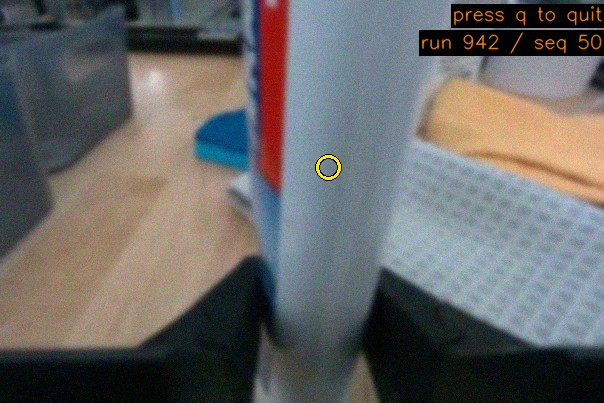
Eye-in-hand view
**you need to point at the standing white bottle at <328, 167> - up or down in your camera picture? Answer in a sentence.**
In the camera picture, the jaws need to travel toward the standing white bottle at <328, 167> by going up.

